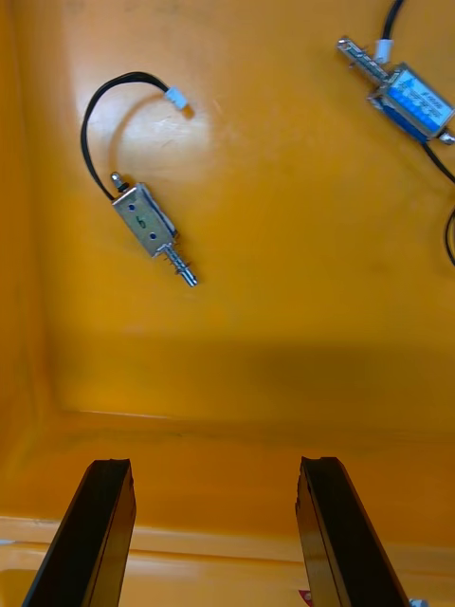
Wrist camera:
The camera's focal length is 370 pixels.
From where this photo was taken, how far away is the surface at 369,511 in cm? Answer in a sentence. -> It's about 16.8cm away.
From where this photo was taken, how far away is the surface at 234,26 in cm? Answer in a sentence. -> It's about 15.1cm away.
From where this photo was taken, how far away is the surface at 56,362 in cm? Answer in a sentence. -> It's about 20.6cm away.
